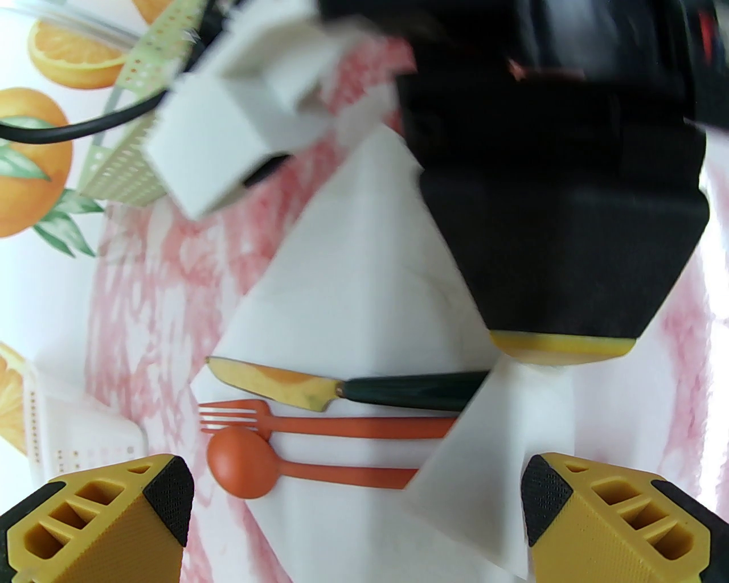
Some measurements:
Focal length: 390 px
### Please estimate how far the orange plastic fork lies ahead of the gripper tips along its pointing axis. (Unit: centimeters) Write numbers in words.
Eight centimetres.

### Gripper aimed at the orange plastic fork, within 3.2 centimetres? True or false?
False.

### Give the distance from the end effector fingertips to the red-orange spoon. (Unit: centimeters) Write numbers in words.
Ten centimetres.

